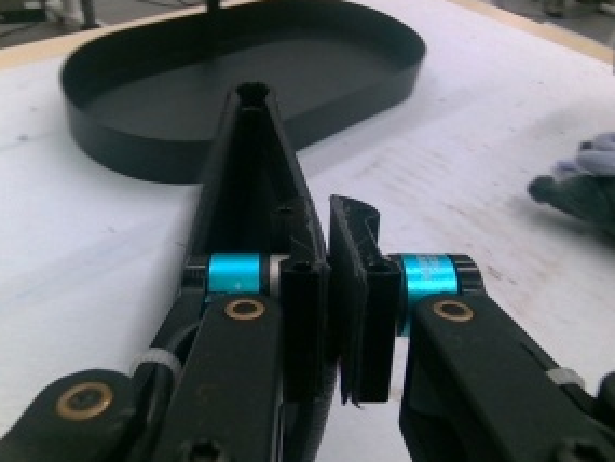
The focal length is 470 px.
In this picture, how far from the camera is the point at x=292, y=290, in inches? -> roughly 3.3 in
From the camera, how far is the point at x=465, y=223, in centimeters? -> roughly 28.1 cm
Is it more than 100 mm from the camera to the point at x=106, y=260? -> yes
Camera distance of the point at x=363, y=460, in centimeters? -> roughly 17.3 cm
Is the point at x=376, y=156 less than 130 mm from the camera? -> no
